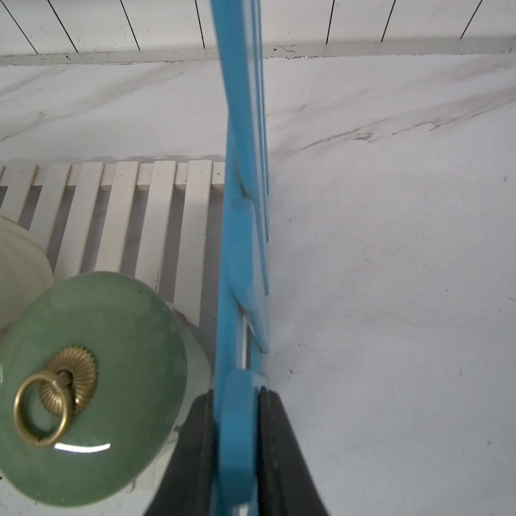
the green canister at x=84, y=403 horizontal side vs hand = Left
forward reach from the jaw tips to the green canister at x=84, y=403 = 1.1 cm
